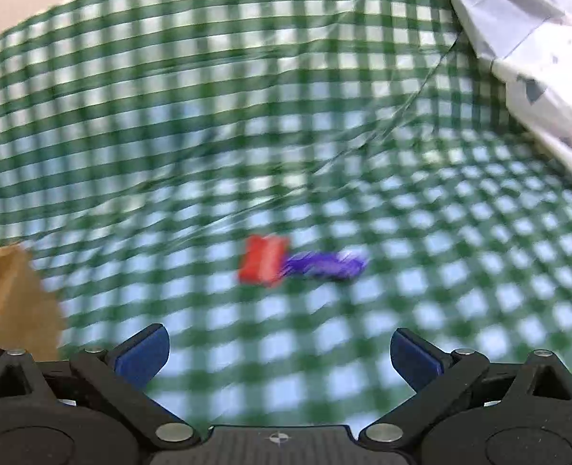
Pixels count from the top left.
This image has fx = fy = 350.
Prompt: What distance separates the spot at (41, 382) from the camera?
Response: 0.063 meters

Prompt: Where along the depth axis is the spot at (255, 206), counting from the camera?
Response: 0.570 meters

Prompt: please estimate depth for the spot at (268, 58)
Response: 0.587 meters

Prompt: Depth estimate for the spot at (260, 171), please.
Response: 0.634 meters

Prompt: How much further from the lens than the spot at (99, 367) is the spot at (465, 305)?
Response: 0.293 meters

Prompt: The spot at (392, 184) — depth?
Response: 0.586 meters

